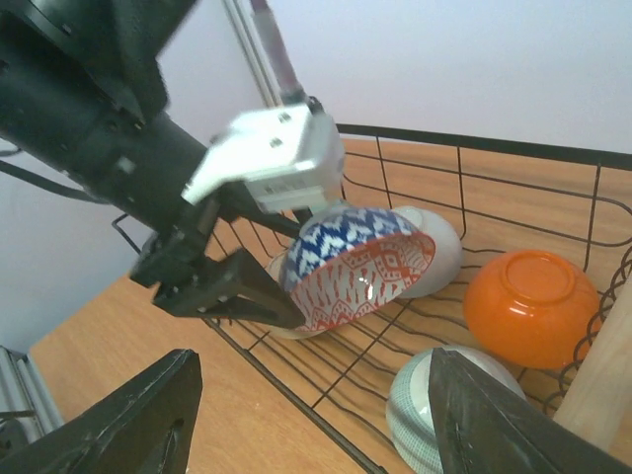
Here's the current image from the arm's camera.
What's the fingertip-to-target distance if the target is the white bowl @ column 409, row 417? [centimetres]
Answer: Distance from the claw tips to the white bowl @ column 409, row 417 is estimated at 23.5 cm.
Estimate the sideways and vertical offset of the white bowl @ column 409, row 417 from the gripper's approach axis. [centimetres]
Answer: The in-plane displacement from the gripper axis to the white bowl @ column 409, row 417 amounts to 7.1 cm right and 18.0 cm down.
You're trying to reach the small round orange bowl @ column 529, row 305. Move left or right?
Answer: The small round orange bowl @ column 529, row 305 lies to the gripper's right.
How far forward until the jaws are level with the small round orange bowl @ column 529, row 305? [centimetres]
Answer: In the pointing direction, the distance still to close between the jaws and the small round orange bowl @ column 529, row 305 is 19.5 cm.
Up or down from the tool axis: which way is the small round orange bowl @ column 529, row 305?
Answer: For pointing at the small round orange bowl @ column 529, row 305, the required vertical shift in the end effector's frame is down.
